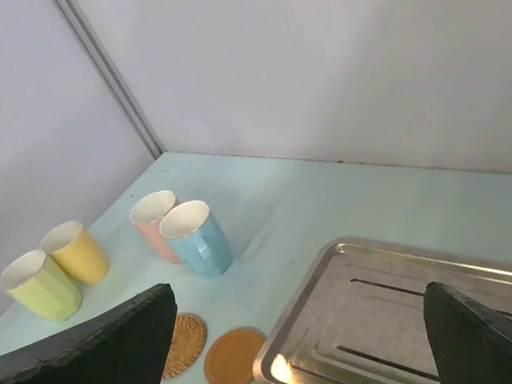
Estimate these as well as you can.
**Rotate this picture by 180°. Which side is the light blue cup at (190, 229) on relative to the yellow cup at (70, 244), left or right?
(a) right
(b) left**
(b)

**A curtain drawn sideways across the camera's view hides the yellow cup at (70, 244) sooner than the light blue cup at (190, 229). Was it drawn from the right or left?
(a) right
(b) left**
(b)

